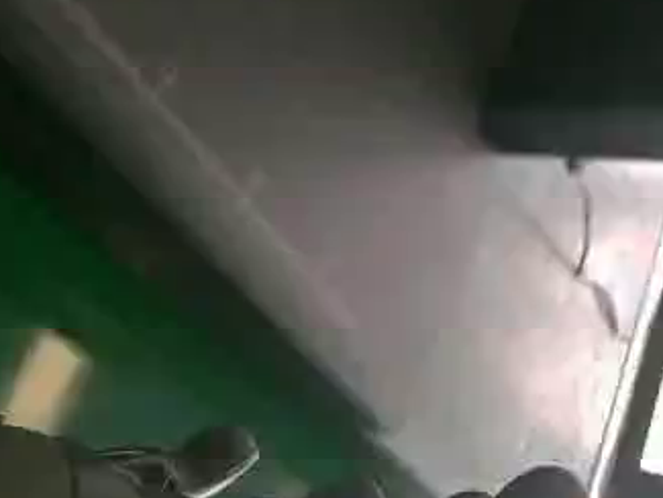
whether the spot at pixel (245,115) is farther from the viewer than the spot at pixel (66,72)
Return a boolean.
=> true
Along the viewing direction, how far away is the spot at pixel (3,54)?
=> 21.6 cm
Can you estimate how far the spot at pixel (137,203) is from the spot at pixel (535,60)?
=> 21.5 cm
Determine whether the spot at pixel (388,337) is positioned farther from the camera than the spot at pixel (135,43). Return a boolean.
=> true
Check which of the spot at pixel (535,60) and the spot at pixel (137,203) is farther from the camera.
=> the spot at pixel (535,60)
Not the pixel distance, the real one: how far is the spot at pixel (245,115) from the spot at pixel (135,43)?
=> 4.9 cm
